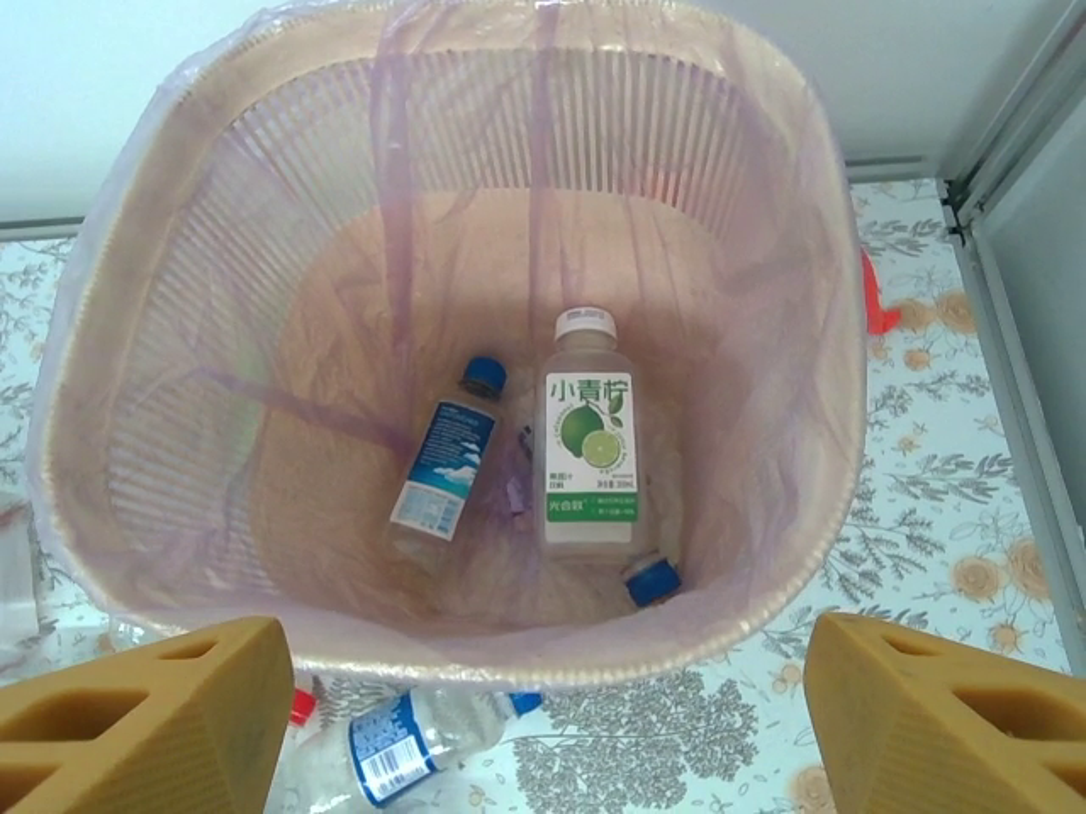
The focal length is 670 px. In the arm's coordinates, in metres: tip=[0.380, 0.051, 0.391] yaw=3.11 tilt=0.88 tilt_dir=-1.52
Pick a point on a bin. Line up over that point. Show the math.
Bin: at (815, 256)
Where the gripper would land: (581, 671)
Gap right in the picture ≈ 0.080 m
Gap up in the picture ≈ 0.129 m
Picture right, in the arm's axes = (cos(yaw), sin(yaw)) = (cos(3.11), sin(3.11)) = (-1.000, 0.032)
Picture up, in the arm's axes = (-sin(yaw), cos(yaw)) = (-0.032, -1.000)
Move = gap right · picture right + gap up · picture up = 0.080 · (-1.000, 0.032) + 0.129 · (-0.032, -1.000) = (-0.084, -0.126) m
New position = tip + move = (0.380, 0.051) + (-0.084, -0.126) = (0.296, -0.075) m
Length of the move = √((-0.084)² + (-0.126)²) = 0.151 m
Lined up before the move (within 0.02 m)? 0.151 ≥ 0.02, so no
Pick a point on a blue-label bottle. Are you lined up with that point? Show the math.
Blue-label bottle: at (445, 462)
Where the gripper would land: (581, 671)
Gap right in the picture ≈ -0.098 m
Gap up in the picture ≈ 0.135 m
Picture right, in the arm's axes = (cos(yaw), sin(yaw)) = (cos(3.11), sin(3.11)) = (-1.000, 0.032)
Picture up, in the arm's axes = (-sin(yaw), cos(yaw)) = (-0.032, -1.000)
Move = gap right · picture right + gap up · picture up = -0.098 · (-1.000, 0.032) + 0.135 · (-0.032, -1.000) = (0.094, -0.138) m
New position = tip + move = (0.380, 0.051) + (0.094, -0.138) = (0.474, -0.087) m
Length of the move = √(0.094² + (-0.138)²) = 0.167 m
Lined up (within 0.02 m)? 0.167 ≥ 0.02, so no
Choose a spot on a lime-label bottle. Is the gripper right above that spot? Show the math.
Lime-label bottle: at (591, 445)
Where the gripper would land: (581, 671)
Gap right in the picture ≈ -0.003 m
Gap up in the picture ≈ 0.132 m
Picture right, in the arm's axes = (cos(yaw), sin(yaw)) = (cos(3.11), sin(3.11)) = (-1.000, 0.032)
Picture up, in the arm's axes = (-sin(yaw), cos(yaw)) = (-0.032, -1.000)
Move = gap right · picture right + gap up · picture up = -0.003 · (-1.000, 0.032) + 0.132 · (-0.032, -1.000) = (-0.001, -0.132) m
New position = tip + move = (0.380, 0.051) + (-0.001, -0.132) = (0.379, -0.081) m
Length of the move = √((-0.001)² + (-0.132)²) = 0.132 m
Lined up (within 0.02 m)? 0.132 ≥ 0.02, so no
